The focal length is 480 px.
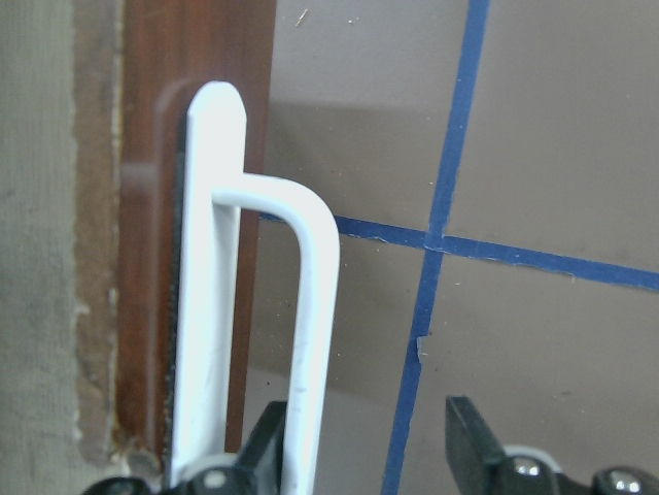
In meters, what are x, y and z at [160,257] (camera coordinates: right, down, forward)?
(-0.045, 0.002, 0.125)

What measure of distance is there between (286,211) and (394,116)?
148 millimetres

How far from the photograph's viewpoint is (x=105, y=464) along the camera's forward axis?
5.13 inches

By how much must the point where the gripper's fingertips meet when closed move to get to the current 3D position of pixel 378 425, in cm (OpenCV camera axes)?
(1.6, 4.6, 12.2)

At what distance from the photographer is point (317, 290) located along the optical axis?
12.8 cm

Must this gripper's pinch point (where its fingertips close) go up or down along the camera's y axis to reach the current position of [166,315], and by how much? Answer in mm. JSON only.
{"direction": "up", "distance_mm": 40}

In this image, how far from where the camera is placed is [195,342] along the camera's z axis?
0.136 m

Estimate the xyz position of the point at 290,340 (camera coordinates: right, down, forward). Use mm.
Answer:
(-24, 55, 289)

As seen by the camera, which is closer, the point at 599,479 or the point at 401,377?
the point at 599,479

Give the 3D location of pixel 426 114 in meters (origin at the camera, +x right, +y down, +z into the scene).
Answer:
(0.050, -0.070, 0.250)

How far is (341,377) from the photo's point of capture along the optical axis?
28.4 centimetres

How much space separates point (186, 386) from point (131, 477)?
0.110 ft

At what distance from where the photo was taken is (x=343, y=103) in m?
0.260

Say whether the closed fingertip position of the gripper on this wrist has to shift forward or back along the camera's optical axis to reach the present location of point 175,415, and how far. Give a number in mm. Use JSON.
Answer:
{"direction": "back", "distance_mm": 21}

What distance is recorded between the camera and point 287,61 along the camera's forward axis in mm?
264

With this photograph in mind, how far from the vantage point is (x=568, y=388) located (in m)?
0.252

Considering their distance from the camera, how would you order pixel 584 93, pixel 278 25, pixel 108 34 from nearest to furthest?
pixel 108 34 → pixel 584 93 → pixel 278 25

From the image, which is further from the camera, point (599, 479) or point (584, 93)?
point (584, 93)

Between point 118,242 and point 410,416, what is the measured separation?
21.2cm

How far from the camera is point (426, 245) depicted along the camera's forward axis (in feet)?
0.853

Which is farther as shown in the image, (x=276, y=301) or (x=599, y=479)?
(x=276, y=301)

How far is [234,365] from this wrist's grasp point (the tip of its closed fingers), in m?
0.051

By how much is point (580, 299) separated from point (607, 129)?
3.33 inches

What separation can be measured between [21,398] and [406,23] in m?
0.231

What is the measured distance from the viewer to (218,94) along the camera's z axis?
12.9 cm

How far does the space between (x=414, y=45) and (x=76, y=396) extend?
217 millimetres

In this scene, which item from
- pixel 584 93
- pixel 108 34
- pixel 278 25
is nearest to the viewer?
pixel 108 34
